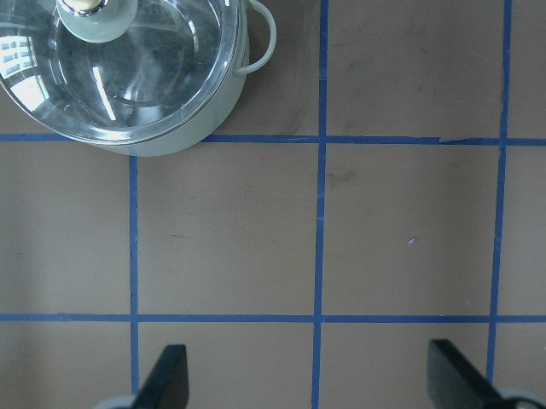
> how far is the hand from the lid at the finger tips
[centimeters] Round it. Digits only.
37
